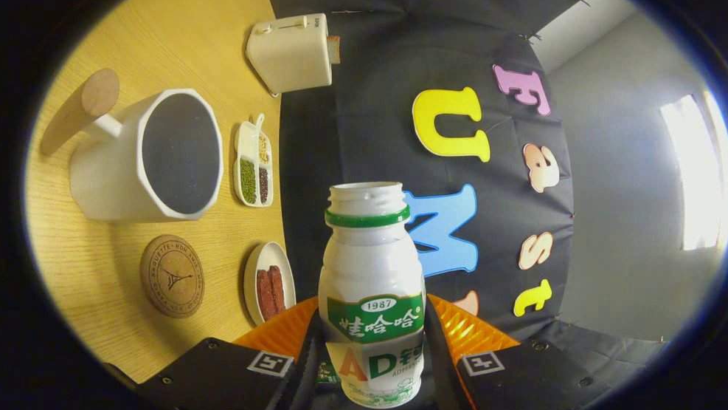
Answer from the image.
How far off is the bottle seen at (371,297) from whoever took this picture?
Looks like 9.6 centimetres.
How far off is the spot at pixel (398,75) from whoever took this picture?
Looks like 85.1 centimetres.
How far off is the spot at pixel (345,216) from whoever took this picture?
Looks like 10.1 centimetres.
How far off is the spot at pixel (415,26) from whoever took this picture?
Looks like 85.5 centimetres.
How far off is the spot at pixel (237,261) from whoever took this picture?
Looks like 33.6 centimetres.
